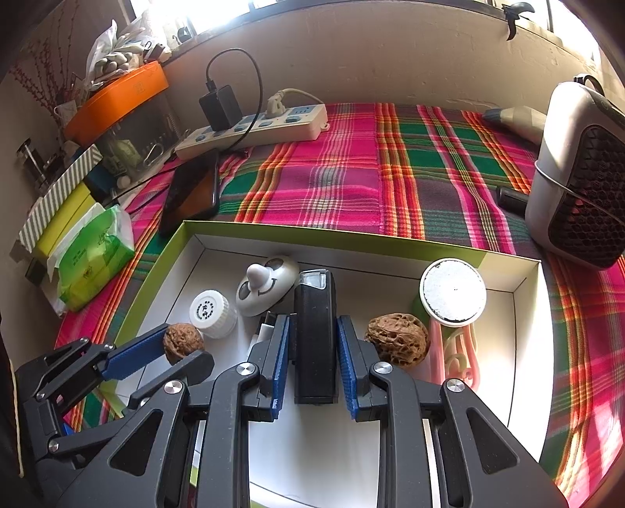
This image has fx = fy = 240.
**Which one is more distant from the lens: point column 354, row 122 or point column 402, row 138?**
Point column 354, row 122

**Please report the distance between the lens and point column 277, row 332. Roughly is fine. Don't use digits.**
Ten centimetres

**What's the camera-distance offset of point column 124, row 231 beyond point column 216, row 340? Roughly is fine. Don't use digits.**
Seven centimetres

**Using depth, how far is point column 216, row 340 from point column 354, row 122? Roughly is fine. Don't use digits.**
Thirty-one centimetres

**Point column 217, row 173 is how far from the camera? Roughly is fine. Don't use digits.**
Twenty-six centimetres

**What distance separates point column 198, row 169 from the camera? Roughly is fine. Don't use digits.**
Twenty-eight centimetres

